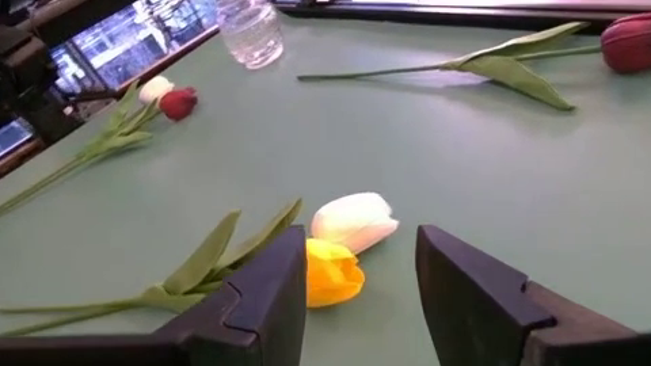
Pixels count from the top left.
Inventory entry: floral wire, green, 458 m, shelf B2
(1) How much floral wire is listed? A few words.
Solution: 458 m
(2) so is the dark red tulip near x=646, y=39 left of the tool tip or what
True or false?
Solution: False.
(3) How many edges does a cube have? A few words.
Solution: Twelve edges
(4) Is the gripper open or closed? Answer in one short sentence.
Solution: The gripper is open.
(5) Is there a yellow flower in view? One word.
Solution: Yes
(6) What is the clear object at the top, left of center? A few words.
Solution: A clear glass or vase
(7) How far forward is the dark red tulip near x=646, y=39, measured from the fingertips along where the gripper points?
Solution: 17.0 cm.
